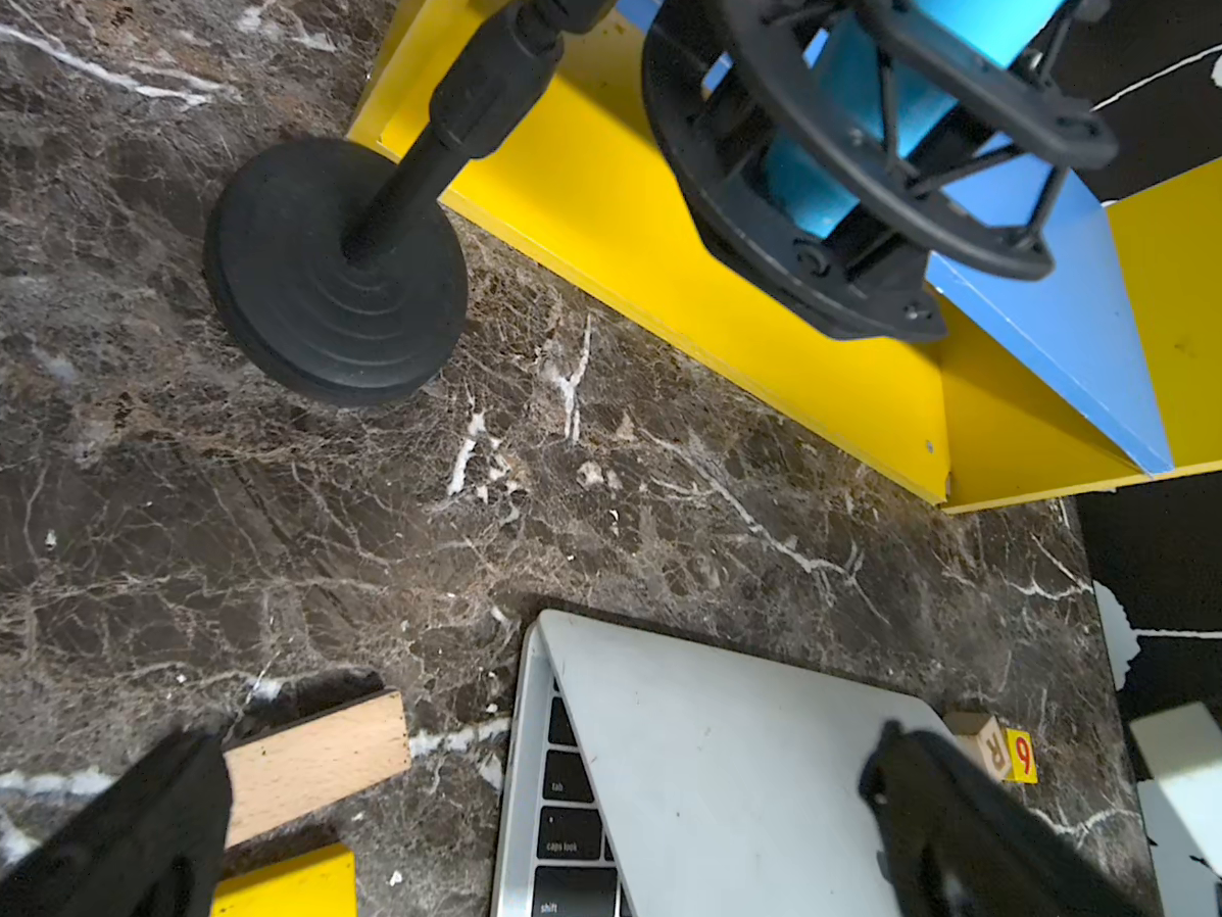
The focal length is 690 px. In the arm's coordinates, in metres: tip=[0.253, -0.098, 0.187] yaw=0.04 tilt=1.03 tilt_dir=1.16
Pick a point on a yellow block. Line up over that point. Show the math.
Yellow block: pixel (284, 912)
Spot straight below the gripper: (236, 725)
Gap right in the picture ~ 0.018 m
Gap up in the picture ~ -0.048 m
Picture right, in the arm's axes = (cos(yaw), sin(yaw)) = (cos(0.04), sin(0.04)) = (0.999, 0.040)
Picture up, in the arm's axes = (-sin(yaw), cos(yaw)) = (-0.040, 0.999)
Move = gap right * picture right + gap up * picture up = 0.018 * (0.999, 0.040) + (-0.048) * (-0.040, 0.999) = (0.020, -0.047) m
Goal = tip + move = (0.253, -0.098) + (0.020, -0.047) = (0.273, -0.145) m
Distance to move = sqrt(0.020**2 + (-0.047)**2) = 0.051 m
Lined up to begin with (within 0.02 m)? 0.051 >= 0.02, so no
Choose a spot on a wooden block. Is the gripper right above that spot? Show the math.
Wooden block: pixel (304, 767)
Spot straight below the gripper: (236, 725)
Gap right in the picture ~ 0.020 m
Gap up in the picture ~ -0.012 m
Picture right, in the arm's axes = (cos(yaw), sin(yaw)) = (cos(0.04), sin(0.04)) = (0.999, 0.040)
Picture up, in the arm's axes = (-sin(yaw), cos(yaw)) = (-0.040, 0.999)
Move = gap right * picture right + gap up * picture up = 0.020 * (0.999, 0.040) + (-0.012) * (-0.040, 0.999) = (0.020, -0.011) m
Goal = tip + move = (0.253, -0.098) + (0.020, -0.011) = (0.273, -0.109) m
Distance to move = sqrt(0.020**2 + (-0.011)**2) = 0.023 m
Lined up (within 0.02 m)? 0.023 >= 0.02, so no
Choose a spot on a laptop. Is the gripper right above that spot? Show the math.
Laptop: pixel (692, 882)
Spot straight below the gripper: (236, 725)
Gap right in the picture ~ 0.142 m
Gap up in the picture ~ -0.049 m
Picture right, in the arm's axes = (cos(yaw), sin(yaw)) = (cos(0.04), sin(0.04)) = (0.999, 0.040)
Picture up, in the arm's axes = (-sin(yaw), cos(yaw)) = (-0.040, 0.999)
Move = gap right * picture right + gap up * picture up = 0.142 * (0.999, 0.040) + (-0.049) * (-0.040, 0.999) = (0.144, -0.043) m
Goal = tip + move = (0.253, -0.098) + (0.144, -0.043) = (0.397, -0.141) m
Distance to move = sqrt(0.144**2 + (-0.043)**2) = 0.150 m
Lined up (within 0.02 m)? 0.150 >= 0.02, so no
